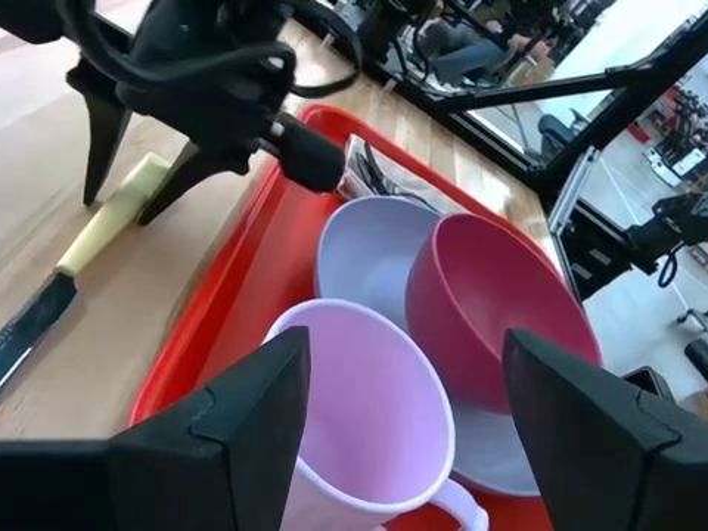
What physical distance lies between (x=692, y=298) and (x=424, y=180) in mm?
4188

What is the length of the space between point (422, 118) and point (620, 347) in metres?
2.530

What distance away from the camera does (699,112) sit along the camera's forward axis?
13.063 feet

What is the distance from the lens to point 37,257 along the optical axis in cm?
25.0

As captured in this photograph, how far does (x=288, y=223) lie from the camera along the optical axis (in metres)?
0.378

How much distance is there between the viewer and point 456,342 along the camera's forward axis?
0.890ft

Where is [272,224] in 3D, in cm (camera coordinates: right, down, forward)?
(-6.1, -3.1, 36.5)

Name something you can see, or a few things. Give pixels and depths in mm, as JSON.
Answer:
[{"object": "cup", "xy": [368, 398], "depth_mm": 229}]

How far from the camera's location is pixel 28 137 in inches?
11.61

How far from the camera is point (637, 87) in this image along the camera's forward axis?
0.674 metres

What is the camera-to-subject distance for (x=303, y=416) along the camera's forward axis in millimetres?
98

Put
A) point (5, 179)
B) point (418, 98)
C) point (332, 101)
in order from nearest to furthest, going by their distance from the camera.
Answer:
point (5, 179), point (332, 101), point (418, 98)

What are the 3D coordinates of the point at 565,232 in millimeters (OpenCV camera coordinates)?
(375, -59, 830)

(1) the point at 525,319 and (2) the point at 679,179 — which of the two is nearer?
(1) the point at 525,319

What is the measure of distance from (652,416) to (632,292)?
386.2 cm

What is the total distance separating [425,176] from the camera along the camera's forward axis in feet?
1.776

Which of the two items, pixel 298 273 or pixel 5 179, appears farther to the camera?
pixel 298 273

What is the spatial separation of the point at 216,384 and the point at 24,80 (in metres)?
0.345
